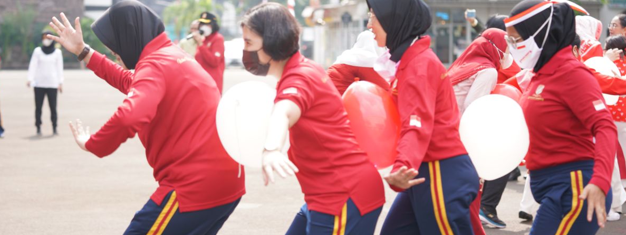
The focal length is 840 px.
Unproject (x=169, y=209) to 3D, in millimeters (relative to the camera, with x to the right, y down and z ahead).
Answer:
(-652, 416, 3801)

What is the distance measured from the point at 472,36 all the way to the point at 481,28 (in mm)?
33289

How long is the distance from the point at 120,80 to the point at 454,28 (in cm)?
3685

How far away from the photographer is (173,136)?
12.8 ft

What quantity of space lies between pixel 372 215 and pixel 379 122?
42 cm

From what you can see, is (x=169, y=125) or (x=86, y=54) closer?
(x=169, y=125)

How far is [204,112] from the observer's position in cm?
394

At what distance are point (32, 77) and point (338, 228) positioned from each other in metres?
12.9

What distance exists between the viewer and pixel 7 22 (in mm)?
58171

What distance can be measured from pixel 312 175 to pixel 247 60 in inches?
23.0

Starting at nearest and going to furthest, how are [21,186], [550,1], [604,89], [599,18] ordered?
[550,1] → [604,89] → [21,186] → [599,18]

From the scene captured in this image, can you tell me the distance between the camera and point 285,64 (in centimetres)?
366

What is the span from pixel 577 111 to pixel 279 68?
1363 mm

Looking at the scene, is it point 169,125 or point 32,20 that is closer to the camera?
point 169,125

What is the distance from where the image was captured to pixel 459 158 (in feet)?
12.7

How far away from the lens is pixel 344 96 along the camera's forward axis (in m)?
3.85

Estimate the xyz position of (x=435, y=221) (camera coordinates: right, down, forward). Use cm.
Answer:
(56, 47, 385)

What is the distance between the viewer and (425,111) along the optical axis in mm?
3678

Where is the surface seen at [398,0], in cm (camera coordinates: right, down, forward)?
(39, -53, 380)

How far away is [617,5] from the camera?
39359 millimetres

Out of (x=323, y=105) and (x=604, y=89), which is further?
(x=604, y=89)

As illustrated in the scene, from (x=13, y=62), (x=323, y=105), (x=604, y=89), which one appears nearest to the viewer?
(x=323, y=105)

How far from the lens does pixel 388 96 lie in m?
3.88
